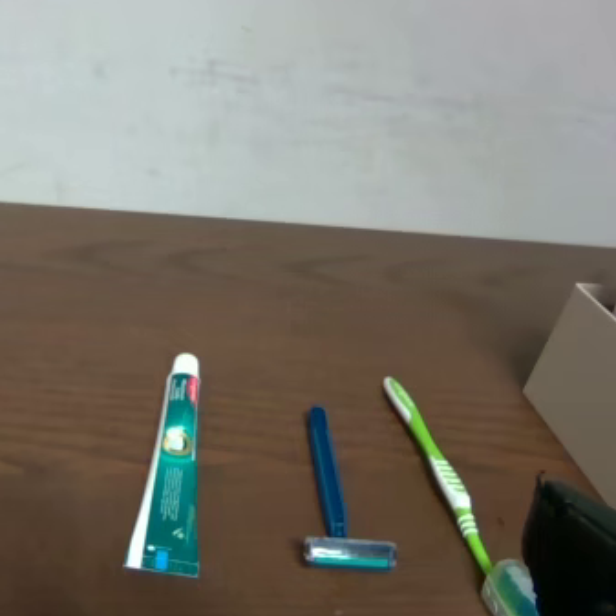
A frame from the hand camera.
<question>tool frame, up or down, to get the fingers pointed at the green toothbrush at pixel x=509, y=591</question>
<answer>down</answer>
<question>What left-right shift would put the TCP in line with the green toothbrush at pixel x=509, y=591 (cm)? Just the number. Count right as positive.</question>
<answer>12.5</answer>
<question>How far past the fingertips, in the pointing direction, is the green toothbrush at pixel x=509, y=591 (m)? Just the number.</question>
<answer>0.111</answer>
